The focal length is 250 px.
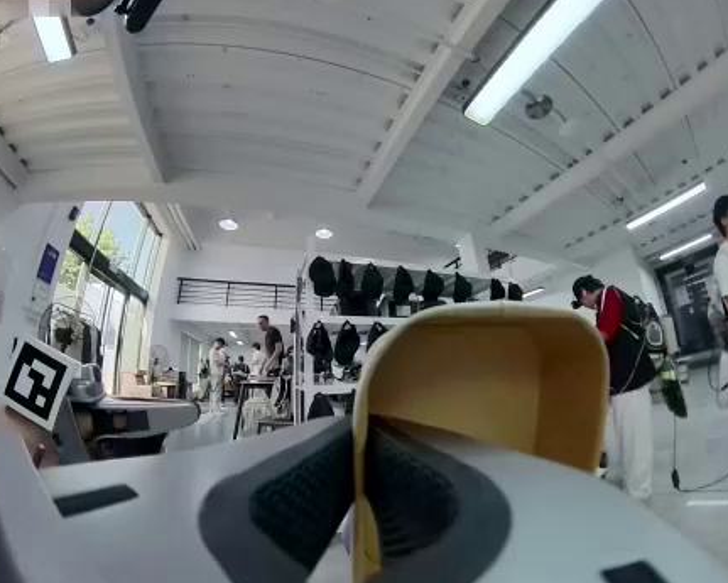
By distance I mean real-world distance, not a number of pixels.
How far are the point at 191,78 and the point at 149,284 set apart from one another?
20.157 ft

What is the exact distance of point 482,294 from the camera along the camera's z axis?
7.910ft

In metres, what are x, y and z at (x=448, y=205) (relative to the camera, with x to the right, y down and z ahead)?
(0.989, -1.008, 2.825)

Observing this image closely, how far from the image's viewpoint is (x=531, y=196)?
2.586 meters

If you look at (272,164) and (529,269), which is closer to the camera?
(272,164)

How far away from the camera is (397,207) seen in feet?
8.866

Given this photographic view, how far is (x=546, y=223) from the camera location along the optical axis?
3.101 metres

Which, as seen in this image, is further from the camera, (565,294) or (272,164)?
(565,294)

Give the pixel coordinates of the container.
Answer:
(502, 382)

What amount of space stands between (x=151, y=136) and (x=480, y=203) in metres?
3.303

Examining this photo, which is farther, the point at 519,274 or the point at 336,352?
the point at 519,274

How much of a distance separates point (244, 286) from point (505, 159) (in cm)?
664.0

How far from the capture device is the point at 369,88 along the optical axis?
148.1 cm

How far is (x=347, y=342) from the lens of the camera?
4.852ft

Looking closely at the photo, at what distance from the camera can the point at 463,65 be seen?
1279 millimetres

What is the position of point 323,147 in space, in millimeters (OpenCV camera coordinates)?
(-341, -1216, 1975)

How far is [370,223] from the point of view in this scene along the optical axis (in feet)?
8.675

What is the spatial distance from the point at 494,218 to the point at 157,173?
3.733m
